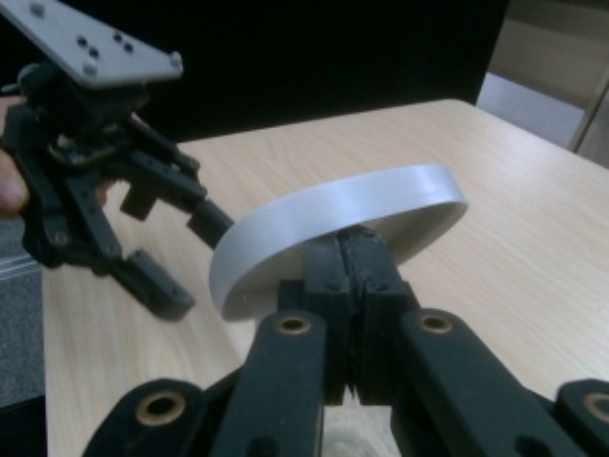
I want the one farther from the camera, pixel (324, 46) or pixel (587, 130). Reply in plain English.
Pixel (587, 130), it's more distant.
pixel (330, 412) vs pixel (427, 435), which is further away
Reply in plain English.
Farther: pixel (330, 412)
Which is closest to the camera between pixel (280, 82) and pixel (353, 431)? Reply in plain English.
Pixel (353, 431) is the nearer one.
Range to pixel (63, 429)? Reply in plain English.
The depth is 9 in.
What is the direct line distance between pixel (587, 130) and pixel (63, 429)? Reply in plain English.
About 61 in apart.
